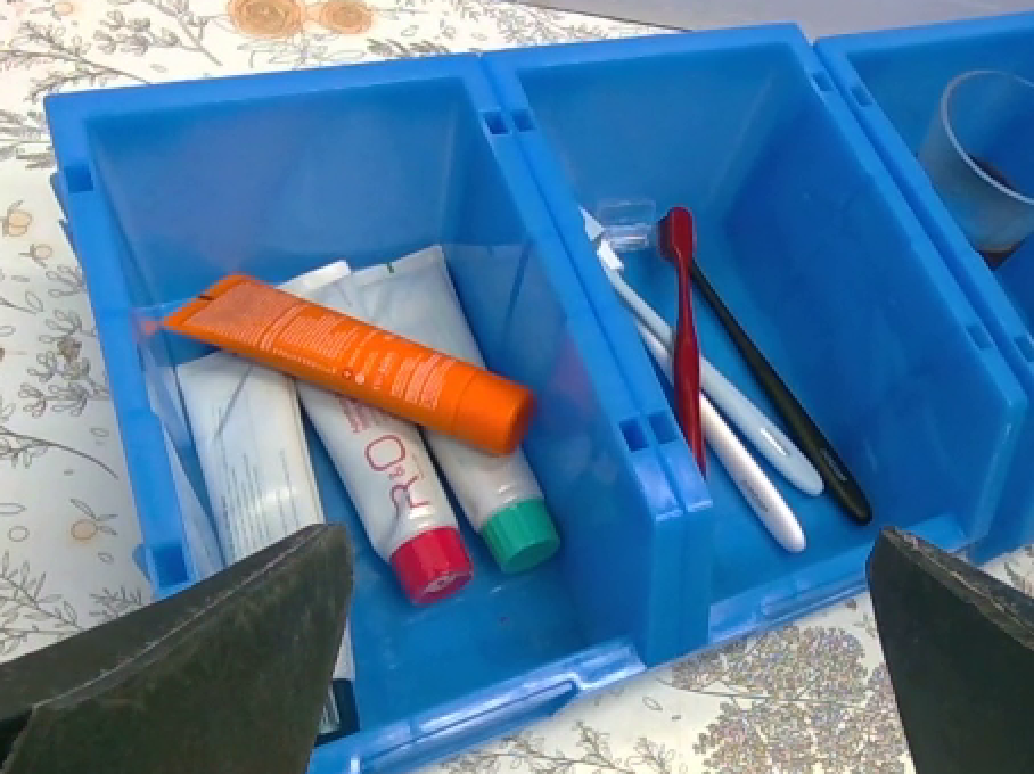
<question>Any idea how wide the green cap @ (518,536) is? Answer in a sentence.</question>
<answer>It's about 1.0 inches across.</answer>
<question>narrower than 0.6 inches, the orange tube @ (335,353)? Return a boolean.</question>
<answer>false</answer>
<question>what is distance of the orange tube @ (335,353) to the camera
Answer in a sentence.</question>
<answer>The orange tube @ (335,353) sits about 13.6 inches away.</answer>
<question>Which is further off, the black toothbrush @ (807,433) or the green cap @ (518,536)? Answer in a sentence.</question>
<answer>I think the black toothbrush.</answer>
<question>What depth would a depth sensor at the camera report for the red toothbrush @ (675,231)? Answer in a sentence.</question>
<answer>It's 17.0 inches away.</answer>
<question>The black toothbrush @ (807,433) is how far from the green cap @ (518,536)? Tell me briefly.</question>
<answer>About 6.2 inches apart.</answer>
